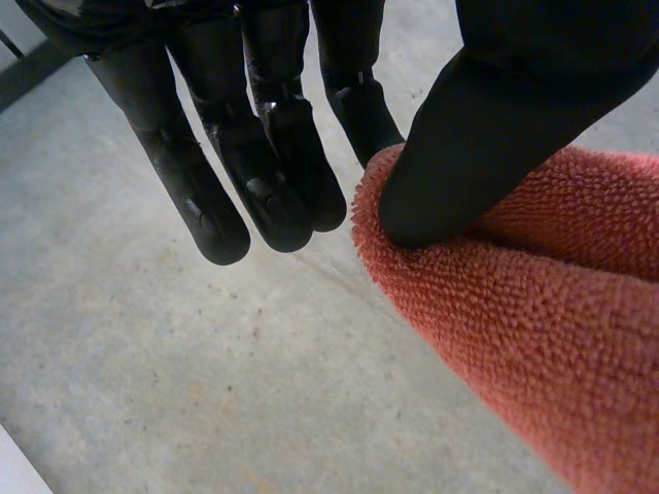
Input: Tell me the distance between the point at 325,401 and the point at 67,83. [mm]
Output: 1036
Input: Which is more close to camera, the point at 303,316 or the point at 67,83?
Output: point at 303,316
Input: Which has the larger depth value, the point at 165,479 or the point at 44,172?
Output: point at 44,172
